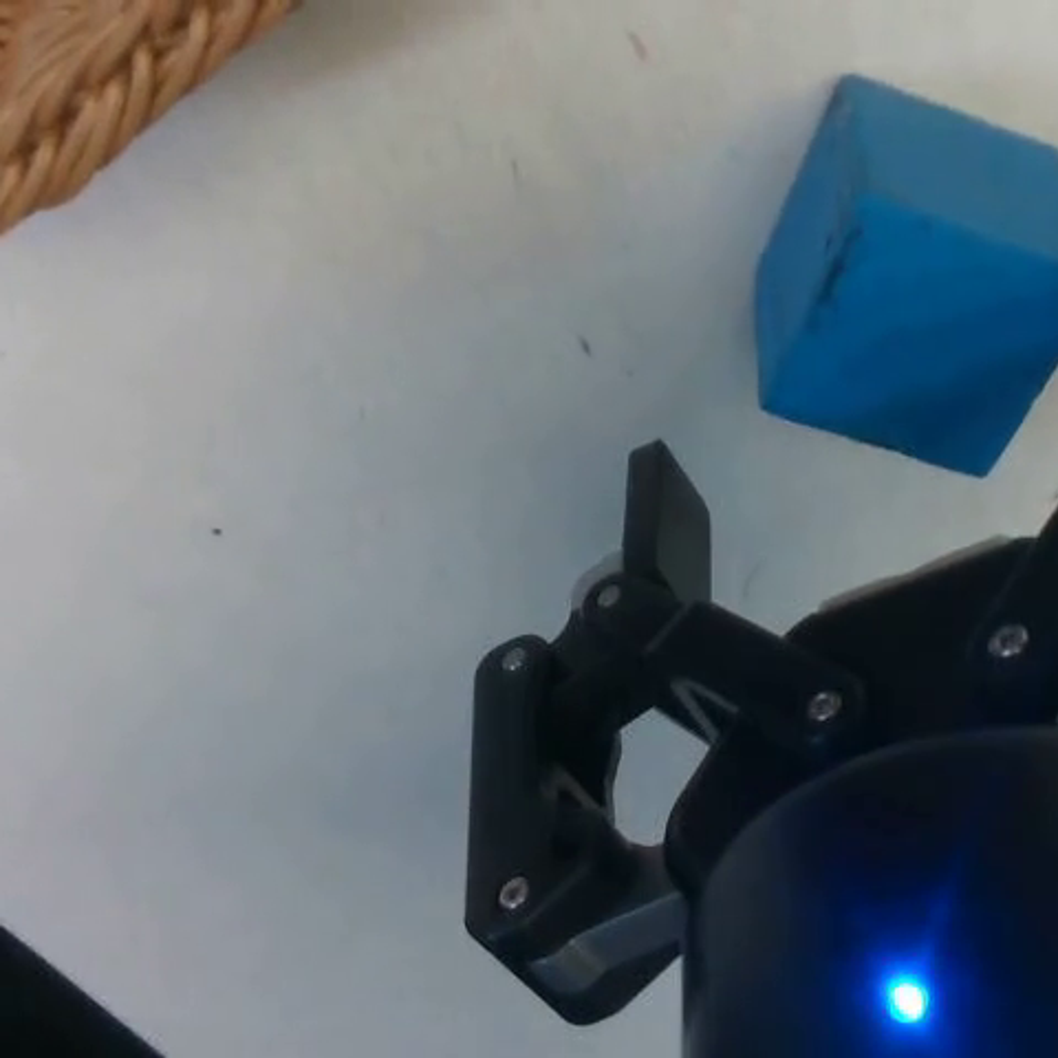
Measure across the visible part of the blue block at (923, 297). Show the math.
Actual span ≈ 6.6 cm
Endpoints: (871, 442), (986, 125)
Span in pixels = √((986 − 871)² + (442 − 125)²) = 337 px
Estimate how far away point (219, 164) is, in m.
0.278
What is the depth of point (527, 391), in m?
0.315
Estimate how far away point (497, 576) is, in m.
0.355
